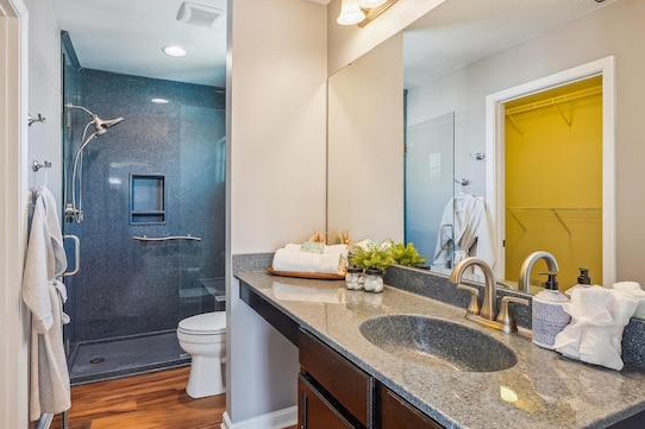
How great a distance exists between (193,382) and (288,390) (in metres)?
0.72

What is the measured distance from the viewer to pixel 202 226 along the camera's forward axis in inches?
137

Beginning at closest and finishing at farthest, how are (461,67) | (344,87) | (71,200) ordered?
(461,67) → (344,87) → (71,200)

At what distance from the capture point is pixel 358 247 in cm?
182

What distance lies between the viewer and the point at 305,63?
2191mm

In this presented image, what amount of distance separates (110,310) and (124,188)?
110cm

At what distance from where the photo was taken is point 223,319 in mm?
2542

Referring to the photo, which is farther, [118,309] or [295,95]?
[118,309]

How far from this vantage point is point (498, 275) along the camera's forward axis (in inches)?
52.6

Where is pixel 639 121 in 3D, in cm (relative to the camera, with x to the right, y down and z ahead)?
(79, -23, 98)

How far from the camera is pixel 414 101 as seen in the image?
1715mm

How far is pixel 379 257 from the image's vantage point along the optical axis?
169 cm

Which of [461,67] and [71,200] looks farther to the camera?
[71,200]

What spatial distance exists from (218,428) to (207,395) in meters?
0.39

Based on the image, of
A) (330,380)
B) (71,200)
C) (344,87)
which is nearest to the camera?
(330,380)

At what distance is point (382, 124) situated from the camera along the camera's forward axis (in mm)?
1945

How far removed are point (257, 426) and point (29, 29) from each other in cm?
227

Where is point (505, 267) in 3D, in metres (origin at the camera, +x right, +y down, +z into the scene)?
(0.63, 0.19, 1.32)

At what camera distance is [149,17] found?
228 cm

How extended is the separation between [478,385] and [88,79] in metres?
3.61

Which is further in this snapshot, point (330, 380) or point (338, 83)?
point (338, 83)

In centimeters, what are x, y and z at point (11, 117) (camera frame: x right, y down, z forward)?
(-128, -40, 145)

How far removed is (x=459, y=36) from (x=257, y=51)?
1.05m
